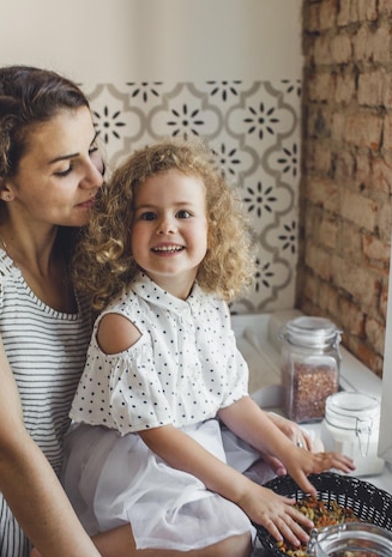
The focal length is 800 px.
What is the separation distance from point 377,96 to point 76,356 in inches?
31.6

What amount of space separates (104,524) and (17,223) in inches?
19.6

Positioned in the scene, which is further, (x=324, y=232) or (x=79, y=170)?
(x=324, y=232)

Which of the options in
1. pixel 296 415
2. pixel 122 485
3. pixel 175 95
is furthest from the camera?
pixel 175 95

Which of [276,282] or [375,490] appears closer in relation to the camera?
[375,490]

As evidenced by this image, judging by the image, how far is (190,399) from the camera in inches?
52.3

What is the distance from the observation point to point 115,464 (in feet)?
4.08

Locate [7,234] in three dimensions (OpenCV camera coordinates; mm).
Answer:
(-307, -72, 1296)

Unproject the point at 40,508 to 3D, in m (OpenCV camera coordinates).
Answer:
(-0.22, 0.32, 1.10)

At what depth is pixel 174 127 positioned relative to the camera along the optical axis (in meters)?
1.95

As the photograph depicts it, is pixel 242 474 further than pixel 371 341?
No

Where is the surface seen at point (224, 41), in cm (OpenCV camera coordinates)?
(7, -57, 193)

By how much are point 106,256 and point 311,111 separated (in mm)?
902

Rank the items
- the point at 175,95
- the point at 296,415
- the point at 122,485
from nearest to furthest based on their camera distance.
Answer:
the point at 122,485 < the point at 296,415 < the point at 175,95

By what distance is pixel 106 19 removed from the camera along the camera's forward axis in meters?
1.86

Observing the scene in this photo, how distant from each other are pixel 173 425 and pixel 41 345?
25 cm

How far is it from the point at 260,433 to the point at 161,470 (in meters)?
0.24

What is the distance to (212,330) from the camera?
1.40 m

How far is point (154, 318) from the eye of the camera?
1.31 metres

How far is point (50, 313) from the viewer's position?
1.32 m

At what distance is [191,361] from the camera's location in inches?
52.5

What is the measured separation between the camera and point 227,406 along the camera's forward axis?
4.68 feet

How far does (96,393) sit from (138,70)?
3.09 ft
